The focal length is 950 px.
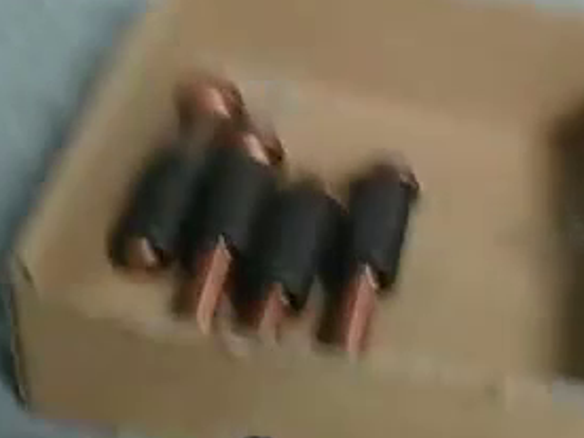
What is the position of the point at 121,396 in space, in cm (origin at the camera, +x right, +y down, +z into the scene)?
(-3.7, 3.9, 20.7)

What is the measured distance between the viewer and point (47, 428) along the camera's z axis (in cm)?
21.4

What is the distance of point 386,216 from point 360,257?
0.02 m

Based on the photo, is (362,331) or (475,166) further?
(475,166)

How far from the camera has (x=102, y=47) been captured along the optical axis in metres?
0.32

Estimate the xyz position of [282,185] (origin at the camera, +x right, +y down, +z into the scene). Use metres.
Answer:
(-0.003, -0.009, 0.263)

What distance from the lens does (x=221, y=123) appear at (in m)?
0.27

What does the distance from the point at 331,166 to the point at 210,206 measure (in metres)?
0.06

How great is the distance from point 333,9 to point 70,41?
0.09 metres

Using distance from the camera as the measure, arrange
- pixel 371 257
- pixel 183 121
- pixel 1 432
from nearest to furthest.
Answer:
pixel 1 432 < pixel 371 257 < pixel 183 121

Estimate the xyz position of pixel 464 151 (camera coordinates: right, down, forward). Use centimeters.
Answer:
(5.6, -2.2, 30.7)

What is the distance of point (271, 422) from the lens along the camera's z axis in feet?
0.68

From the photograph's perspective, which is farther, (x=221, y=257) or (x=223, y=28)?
(x=223, y=28)

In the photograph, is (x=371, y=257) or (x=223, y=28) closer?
(x=371, y=257)

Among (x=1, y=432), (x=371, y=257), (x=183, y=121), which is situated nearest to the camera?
(x=1, y=432)

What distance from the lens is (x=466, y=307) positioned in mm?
258

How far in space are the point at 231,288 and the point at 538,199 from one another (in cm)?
11.0

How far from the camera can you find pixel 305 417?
203 mm

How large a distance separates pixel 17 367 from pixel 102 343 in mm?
25

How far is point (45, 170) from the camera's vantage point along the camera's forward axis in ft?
0.89

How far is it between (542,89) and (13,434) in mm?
196

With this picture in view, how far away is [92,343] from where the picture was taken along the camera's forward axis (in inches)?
7.66

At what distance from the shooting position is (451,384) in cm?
18.5
